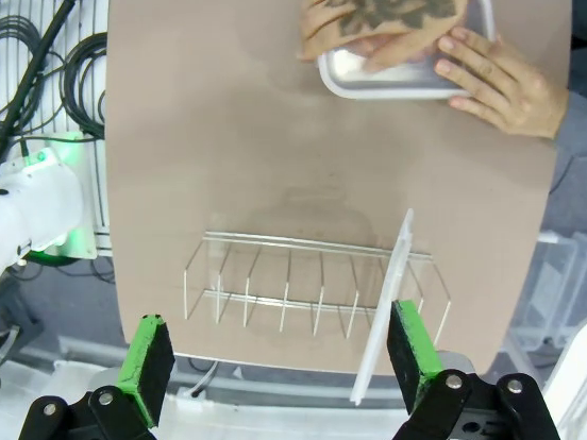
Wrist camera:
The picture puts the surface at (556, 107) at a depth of 32.9 centimetres.
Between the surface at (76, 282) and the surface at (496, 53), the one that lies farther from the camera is the surface at (76, 282).
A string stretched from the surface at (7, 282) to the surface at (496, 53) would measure 236.1 centimetres.
